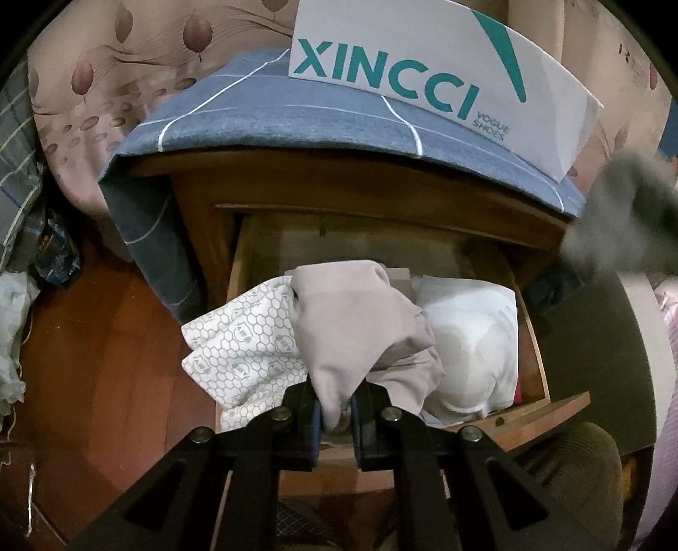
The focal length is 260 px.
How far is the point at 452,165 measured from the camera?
4.37 inches

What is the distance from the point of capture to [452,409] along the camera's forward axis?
0.701 ft

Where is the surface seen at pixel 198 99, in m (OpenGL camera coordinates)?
(-0.092, 0.130, -0.122)

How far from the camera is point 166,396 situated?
0.432 m

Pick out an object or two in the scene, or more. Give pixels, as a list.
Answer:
- open drawer (530, 420)

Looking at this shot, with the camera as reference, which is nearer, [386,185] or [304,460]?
[304,460]

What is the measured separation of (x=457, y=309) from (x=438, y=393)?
0.080 m

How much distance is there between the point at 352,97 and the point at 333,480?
251 millimetres

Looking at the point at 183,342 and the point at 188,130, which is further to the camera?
the point at 183,342

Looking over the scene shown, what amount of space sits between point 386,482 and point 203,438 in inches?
4.47

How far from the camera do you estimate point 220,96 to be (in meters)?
0.128

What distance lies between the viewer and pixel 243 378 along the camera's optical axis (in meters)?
0.112

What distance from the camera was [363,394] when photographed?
0.090 meters

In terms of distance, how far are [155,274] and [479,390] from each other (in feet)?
1.079

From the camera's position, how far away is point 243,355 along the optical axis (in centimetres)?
10.9

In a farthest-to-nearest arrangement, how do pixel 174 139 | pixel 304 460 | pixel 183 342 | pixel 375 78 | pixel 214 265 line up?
pixel 183 342, pixel 214 265, pixel 375 78, pixel 174 139, pixel 304 460

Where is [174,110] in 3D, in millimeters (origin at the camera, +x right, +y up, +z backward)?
(-100, 114, -110)

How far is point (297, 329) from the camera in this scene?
0.333 feet
